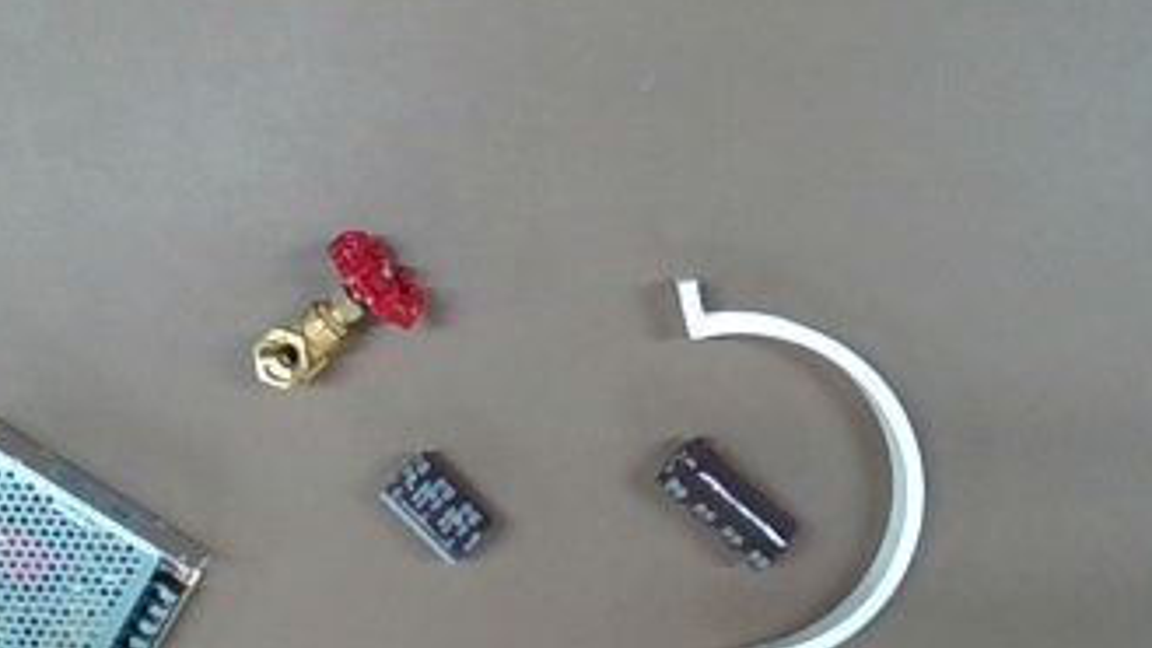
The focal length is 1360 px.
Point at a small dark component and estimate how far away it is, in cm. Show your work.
Pixel: (705, 481)
Edges: (675, 457), (781, 549)
Size in the image = √((781 - 675)² + (549 - 457)²) = 140 px
Actual size ≈ 6.2 cm
Distance from the camera = focal length × actual size / size in the image = 1360 × 6.2 / 140 = 60.2 cm
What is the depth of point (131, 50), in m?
0.618
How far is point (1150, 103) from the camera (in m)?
0.592
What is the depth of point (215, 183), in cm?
62.4
